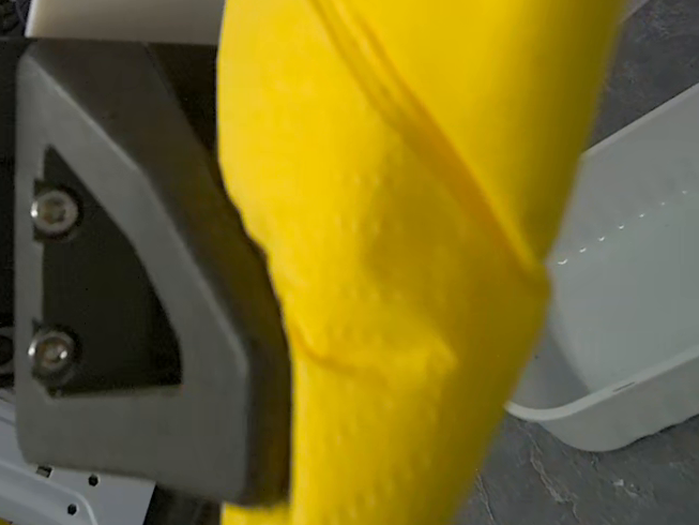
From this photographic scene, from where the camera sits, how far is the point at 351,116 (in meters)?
0.055

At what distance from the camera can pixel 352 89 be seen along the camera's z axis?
0.054 metres

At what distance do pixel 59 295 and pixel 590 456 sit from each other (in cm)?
41.9

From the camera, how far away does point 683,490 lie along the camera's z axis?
43.1 cm

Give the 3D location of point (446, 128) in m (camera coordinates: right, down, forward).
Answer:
(0.007, -0.010, 0.054)

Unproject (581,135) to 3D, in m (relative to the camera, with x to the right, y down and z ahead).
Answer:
(0.017, -0.009, 0.055)

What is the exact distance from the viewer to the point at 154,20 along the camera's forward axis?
0.135 m

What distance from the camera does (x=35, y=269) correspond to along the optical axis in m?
0.108

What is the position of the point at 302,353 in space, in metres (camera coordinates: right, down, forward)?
(-0.004, 0.007, 0.063)

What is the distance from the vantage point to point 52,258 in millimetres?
108

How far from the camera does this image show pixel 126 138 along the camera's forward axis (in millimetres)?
90

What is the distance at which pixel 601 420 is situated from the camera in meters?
0.432

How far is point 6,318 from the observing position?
134mm
